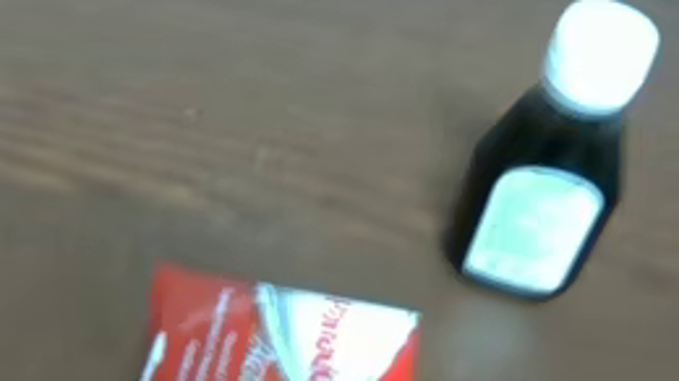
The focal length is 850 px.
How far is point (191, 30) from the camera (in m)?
0.41
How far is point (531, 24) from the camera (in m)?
0.46
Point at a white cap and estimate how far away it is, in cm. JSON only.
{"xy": [604, 45], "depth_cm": 25.5}
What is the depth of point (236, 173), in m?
0.35
